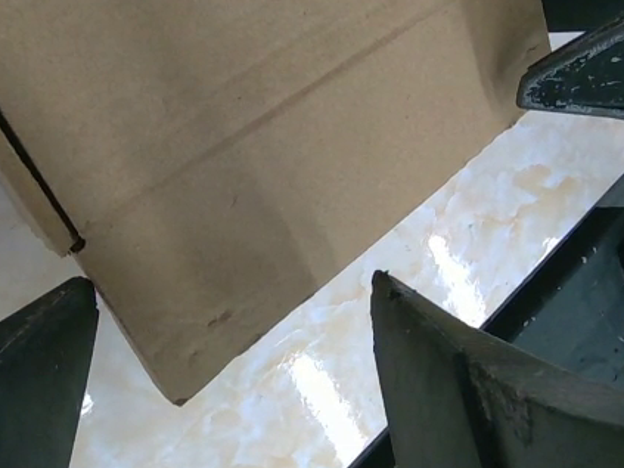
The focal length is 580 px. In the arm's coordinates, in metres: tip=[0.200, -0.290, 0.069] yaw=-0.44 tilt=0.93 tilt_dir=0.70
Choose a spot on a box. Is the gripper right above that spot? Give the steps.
Box: at (217, 68)
Going straight down, the gripper lands at: (224, 288)
Gap right in the picture ≈ -0.004 m
Gap up in the picture ≈ 0.057 m
Picture right, in the arm's axes = (cos(yaw), sin(yaw)) = (cos(-0.44), sin(-0.44)) = (0.905, -0.426)
Picture up, in the arm's axes = (-sin(yaw), cos(yaw)) = (0.426, 0.905)
Move = gap right × picture right + gap up × picture up = -0.004 × (0.905, -0.426) + 0.057 × (0.426, 0.905) = (0.021, 0.053) m
Goal = tip + move = (0.200, -0.290) + (0.021, 0.053) = (0.221, -0.237) m
Length of the move = √(0.021² + 0.053²) = 0.057 m
Lined up (within 0.02 m)? 0.057 ≥ 0.02, so no
